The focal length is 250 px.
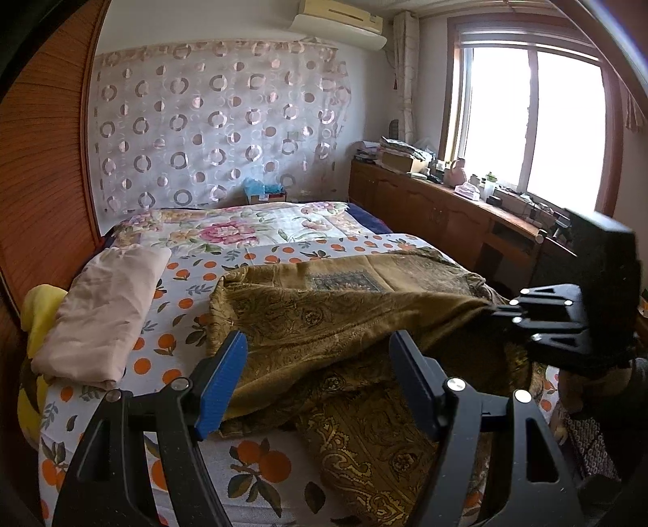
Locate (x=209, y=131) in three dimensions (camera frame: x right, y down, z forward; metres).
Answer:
(-0.804, -1.054, 1.546)

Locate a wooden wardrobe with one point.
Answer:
(41,161)

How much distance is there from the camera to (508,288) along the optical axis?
1.248 meters

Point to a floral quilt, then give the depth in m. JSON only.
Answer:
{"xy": [242, 231], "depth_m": 1.098}

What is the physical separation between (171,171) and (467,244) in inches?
82.96

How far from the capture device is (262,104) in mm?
1596

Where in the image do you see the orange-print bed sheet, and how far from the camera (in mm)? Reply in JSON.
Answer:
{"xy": [259, 458], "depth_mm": 140}

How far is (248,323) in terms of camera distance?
24.3cm

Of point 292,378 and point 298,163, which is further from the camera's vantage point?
point 298,163

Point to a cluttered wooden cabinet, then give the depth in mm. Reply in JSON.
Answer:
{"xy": [445, 211], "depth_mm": 1410}

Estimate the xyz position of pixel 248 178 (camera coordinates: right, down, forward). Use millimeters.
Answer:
(-554, -758, 1874)

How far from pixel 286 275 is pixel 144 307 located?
0.186 meters

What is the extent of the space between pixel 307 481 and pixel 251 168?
204.4 centimetres

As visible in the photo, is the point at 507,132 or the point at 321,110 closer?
the point at 507,132

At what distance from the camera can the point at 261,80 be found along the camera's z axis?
1.476m

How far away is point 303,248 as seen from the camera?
420 mm

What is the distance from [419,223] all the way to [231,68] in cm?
181.9

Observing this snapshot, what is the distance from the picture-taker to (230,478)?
0.121 m

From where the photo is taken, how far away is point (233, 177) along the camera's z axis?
181.6 cm

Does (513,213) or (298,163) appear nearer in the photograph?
(513,213)

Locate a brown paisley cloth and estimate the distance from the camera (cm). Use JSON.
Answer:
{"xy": [344, 307], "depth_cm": 23.4}

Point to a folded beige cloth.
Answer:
(101, 312)

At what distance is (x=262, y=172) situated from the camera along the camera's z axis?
6.230 ft
